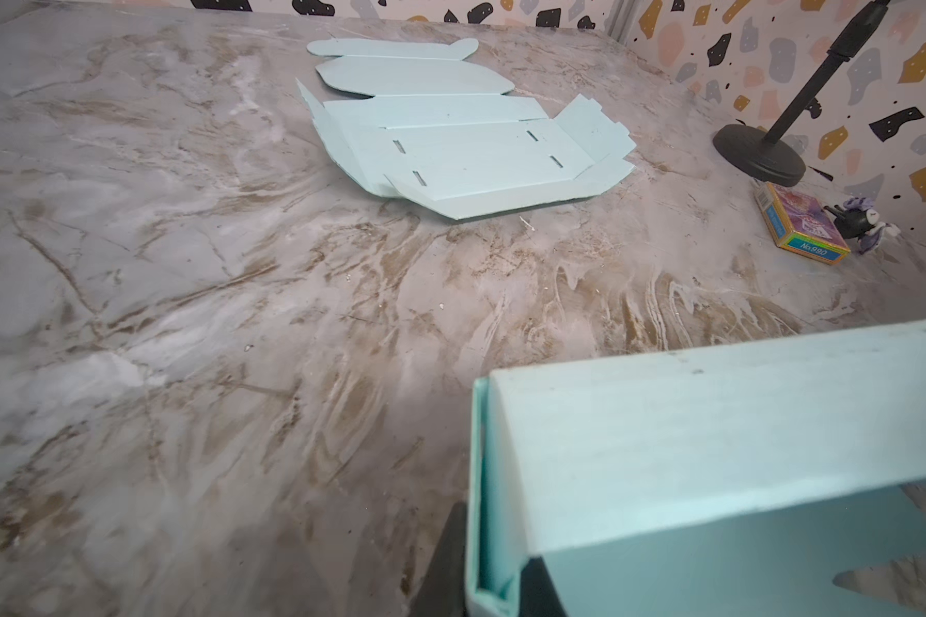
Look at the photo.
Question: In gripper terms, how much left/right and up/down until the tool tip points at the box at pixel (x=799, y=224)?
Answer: 12.2 inches right / 0.7 inches up

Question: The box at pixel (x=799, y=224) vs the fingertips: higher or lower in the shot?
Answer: higher

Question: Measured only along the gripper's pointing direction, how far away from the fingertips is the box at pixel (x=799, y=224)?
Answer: 11.0 inches

